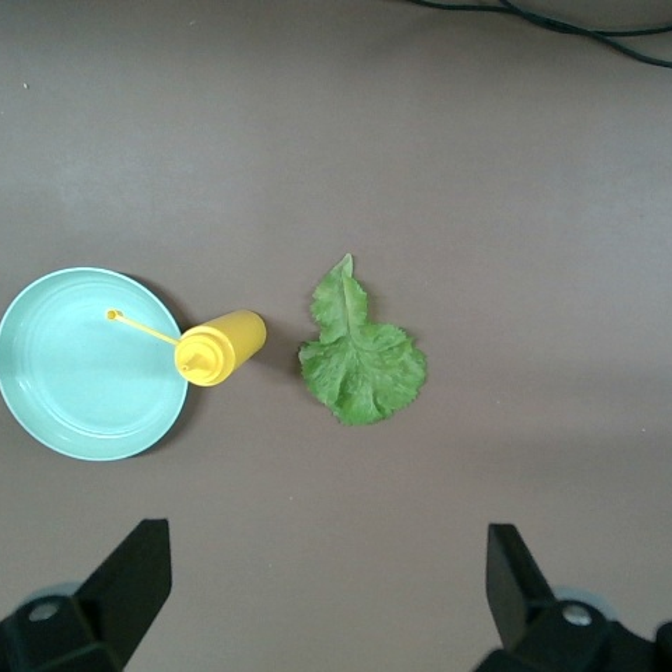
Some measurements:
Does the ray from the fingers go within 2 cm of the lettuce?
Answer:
yes
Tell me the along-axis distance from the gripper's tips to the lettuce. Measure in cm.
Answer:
39.0
